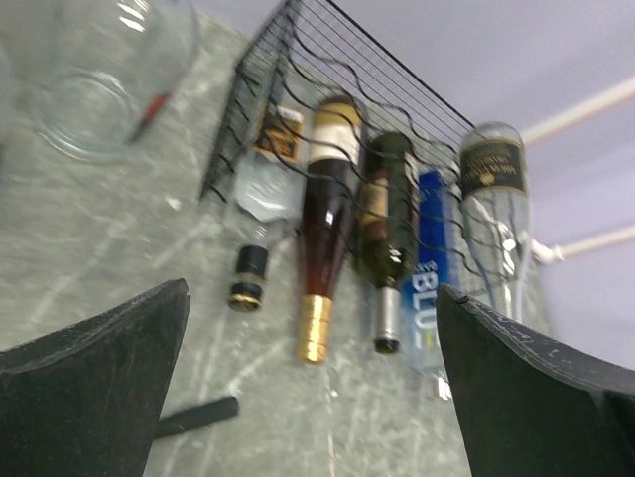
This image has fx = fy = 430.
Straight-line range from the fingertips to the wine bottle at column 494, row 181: 16.5 inches.
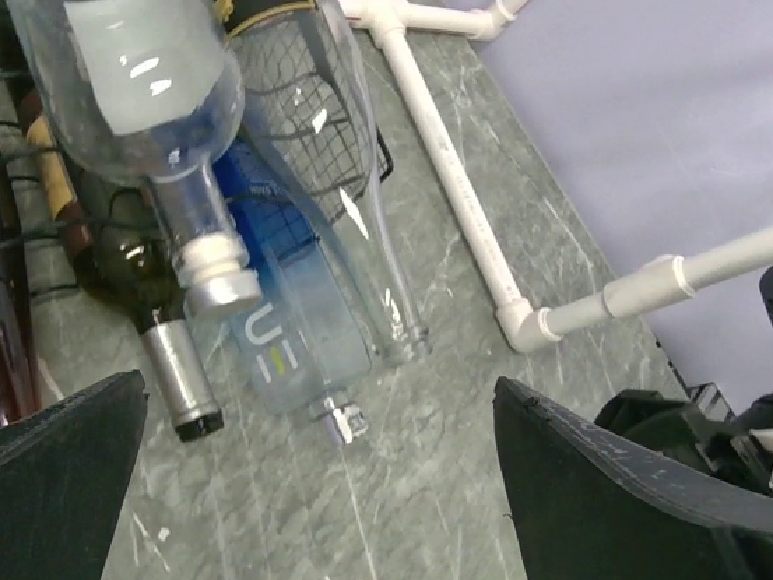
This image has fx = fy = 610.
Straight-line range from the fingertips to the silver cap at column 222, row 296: 4.8 inches.
